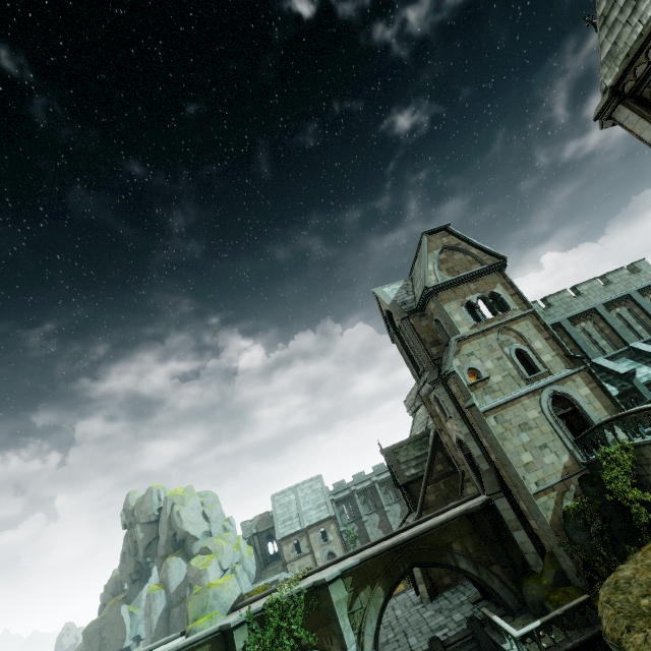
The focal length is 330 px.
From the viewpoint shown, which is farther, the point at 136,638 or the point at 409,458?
the point at 136,638

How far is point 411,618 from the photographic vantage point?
2127 cm

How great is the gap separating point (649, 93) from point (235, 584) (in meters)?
32.4

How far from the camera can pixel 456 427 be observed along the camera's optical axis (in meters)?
22.4

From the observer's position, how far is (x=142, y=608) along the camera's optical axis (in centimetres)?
5522

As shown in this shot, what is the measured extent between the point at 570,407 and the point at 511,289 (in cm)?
846

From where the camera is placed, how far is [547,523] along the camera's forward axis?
16.1m

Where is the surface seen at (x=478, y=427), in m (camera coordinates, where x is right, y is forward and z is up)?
(9.46, 20.11, -6.32)

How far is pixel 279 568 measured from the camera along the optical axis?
4612 centimetres

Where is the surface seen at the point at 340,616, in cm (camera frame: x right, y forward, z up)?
(75, 1652, -1479)

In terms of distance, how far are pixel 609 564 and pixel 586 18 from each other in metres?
27.5

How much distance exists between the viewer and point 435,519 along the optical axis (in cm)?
2092

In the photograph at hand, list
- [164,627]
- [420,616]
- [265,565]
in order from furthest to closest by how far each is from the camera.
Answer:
[265,565], [164,627], [420,616]

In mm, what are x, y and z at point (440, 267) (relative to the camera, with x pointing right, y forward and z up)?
(8546, 24094, 4329)

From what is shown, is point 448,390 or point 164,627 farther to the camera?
point 164,627

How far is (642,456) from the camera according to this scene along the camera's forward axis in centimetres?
1406

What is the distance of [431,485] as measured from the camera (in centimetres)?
2642

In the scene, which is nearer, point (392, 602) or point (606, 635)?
point (606, 635)

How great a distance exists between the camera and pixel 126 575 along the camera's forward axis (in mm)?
57656

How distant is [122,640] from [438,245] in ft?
245

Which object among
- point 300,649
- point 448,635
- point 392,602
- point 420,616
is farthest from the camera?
point 392,602

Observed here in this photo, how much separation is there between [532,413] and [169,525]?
51.4 metres

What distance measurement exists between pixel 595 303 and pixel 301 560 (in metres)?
45.9
